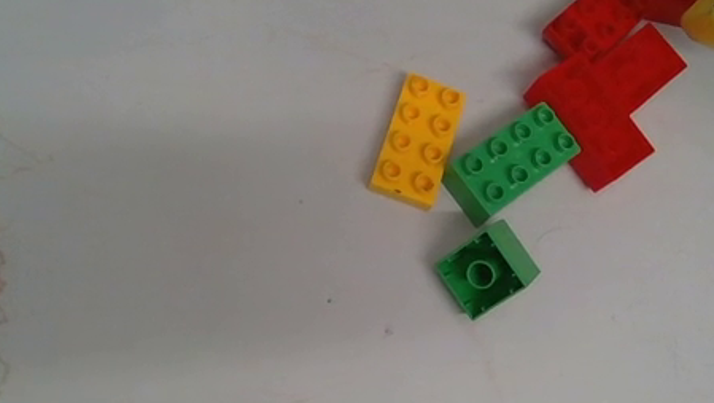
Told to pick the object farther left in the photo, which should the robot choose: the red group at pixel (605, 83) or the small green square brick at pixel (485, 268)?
the small green square brick
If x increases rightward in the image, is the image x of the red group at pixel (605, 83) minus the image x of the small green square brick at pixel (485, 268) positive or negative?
positive
